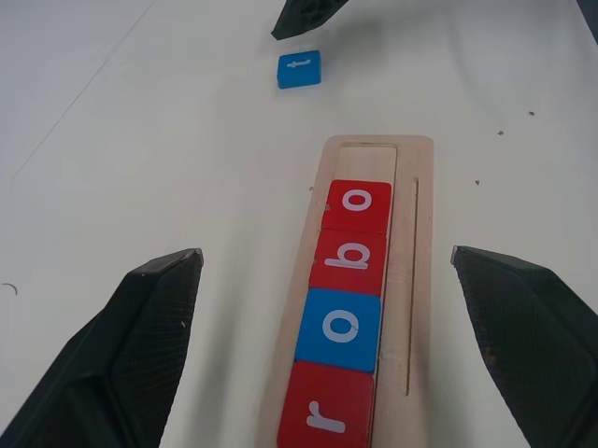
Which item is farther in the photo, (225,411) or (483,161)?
(483,161)

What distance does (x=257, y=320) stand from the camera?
0.496 ft

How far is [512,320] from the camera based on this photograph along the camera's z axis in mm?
76

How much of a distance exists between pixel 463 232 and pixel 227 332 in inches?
4.28

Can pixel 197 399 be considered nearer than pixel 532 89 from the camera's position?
Yes

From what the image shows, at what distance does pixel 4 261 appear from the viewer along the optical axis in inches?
7.75

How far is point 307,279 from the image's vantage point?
15.2 centimetres

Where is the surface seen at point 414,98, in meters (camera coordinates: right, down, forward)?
(0.068, -0.075, 0.215)

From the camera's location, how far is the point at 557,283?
0.071 meters

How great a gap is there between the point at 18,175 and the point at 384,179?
239 mm

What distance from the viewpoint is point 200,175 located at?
0.212 meters

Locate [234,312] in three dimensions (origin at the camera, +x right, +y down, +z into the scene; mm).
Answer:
(-27, 37, 156)

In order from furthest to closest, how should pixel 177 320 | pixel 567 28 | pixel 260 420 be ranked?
pixel 567 28, pixel 260 420, pixel 177 320

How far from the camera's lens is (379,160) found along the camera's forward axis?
0.184 m

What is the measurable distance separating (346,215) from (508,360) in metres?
0.089

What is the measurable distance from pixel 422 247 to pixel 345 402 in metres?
0.069

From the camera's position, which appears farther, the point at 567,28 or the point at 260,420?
the point at 567,28

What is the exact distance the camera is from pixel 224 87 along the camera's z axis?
10.25 inches

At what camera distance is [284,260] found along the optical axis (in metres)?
0.166

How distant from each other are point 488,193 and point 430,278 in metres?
0.057

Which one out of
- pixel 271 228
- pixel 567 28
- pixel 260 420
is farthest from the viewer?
pixel 567 28

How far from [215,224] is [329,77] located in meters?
0.128

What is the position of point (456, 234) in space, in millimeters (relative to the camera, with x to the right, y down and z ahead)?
(68, 4, 157)
